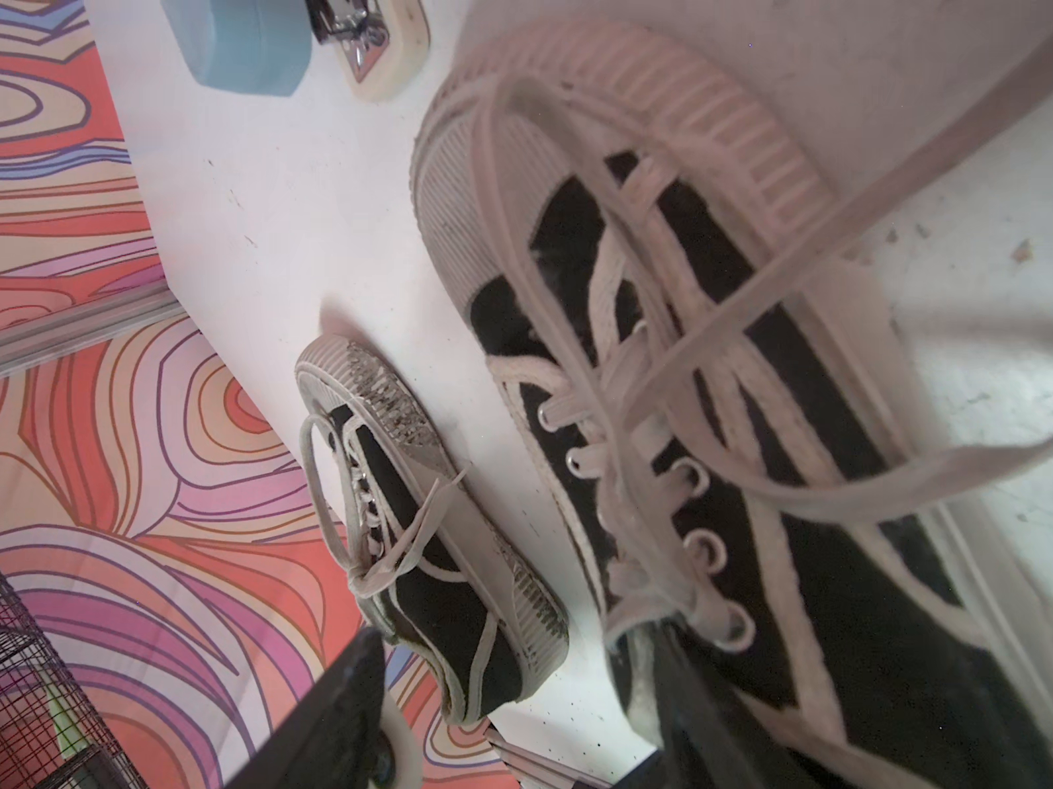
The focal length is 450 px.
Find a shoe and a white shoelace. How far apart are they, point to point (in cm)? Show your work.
Shoe: pixel (453, 599), depth ≈ 25.4 cm
White shoelace: pixel (369, 574), depth ≈ 25.5 cm
Offset across the image ≈ 5.0 cm
Depth offset = 25.5 - 25.4 = 0.1 cm
Distance = √(offset across the image² + depth offset²) = √(5.0² + 0.1²) = 5.0 cm
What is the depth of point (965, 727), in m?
0.080
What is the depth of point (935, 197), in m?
0.091
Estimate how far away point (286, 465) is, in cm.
63.0
